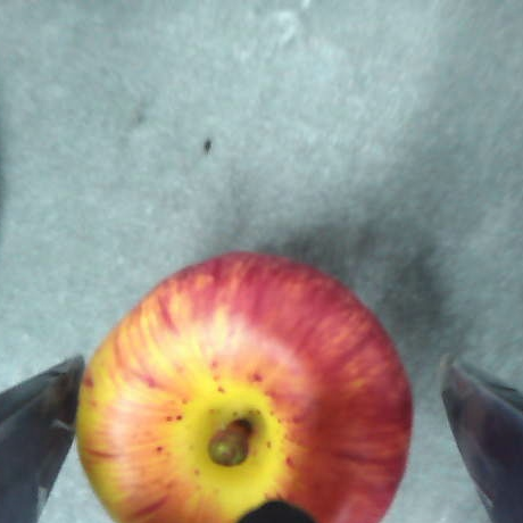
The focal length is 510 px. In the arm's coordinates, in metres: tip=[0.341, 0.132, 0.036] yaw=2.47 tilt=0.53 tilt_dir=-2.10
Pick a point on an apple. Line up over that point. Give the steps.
Apple: at (241, 398)
Spot straight below the gripper: (266, 370)
Offset right in the image ≈ -0.002 m
Offset up in the image ≈ -0.004 m
Image right, in the arm's axes = (cos(yaw), sin(yaw)) = (cos(2.47), sin(2.47)) = (-0.783, 0.622)
Image up, in the arm's axes = (-sin(yaw), cos(yaw)) = (-0.622, -0.783)
Move = offset right · image right + offset up · image up = -0.002 · (-0.783, 0.622) + (-0.004) · (-0.622, -0.783) = (0.004, 0.002) m
Target = tip + move = (0.341, 0.132) + (0.004, 0.002) = (0.345, 0.134) m
Length of the move = √(0.004² + 0.002²) = 0.004 m
Lined up to begin with (within 0.02 m)? 0.004 < 0.02, so yes
